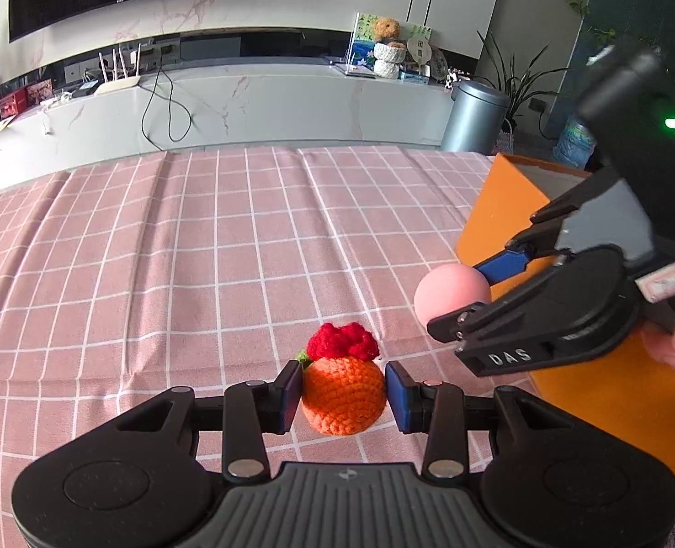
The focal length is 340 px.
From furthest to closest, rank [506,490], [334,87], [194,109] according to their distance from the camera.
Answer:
1. [334,87]
2. [194,109]
3. [506,490]

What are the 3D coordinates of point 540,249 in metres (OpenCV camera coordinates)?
(0.127, -0.017, 0.186)

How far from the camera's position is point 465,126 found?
1.351 metres

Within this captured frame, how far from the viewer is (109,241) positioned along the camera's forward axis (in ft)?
0.939

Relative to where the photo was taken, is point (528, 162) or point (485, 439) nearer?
point (485, 439)

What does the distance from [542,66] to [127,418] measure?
8.082 feet

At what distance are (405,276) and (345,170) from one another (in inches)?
7.65

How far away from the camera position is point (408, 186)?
1.384 feet

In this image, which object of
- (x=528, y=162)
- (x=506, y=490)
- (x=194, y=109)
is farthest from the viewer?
(x=194, y=109)

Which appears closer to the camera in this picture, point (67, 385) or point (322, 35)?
point (67, 385)

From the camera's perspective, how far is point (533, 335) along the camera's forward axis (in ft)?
0.364

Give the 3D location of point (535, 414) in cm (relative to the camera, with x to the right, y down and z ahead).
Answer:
(5.4, 3.8, 7.6)

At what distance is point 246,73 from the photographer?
116.3 centimetres

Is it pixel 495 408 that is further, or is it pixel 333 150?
pixel 333 150

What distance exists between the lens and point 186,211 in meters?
0.330

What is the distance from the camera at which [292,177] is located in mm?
399

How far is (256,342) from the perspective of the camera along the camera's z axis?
0.235 metres

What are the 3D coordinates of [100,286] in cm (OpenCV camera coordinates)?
(-20.9, 0.8, 24.8)

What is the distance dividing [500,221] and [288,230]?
0.196 meters

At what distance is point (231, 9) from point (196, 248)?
1.420m

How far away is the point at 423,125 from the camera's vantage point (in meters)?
1.509

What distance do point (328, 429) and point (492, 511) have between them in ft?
0.310

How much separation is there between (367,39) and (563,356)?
166.3 cm
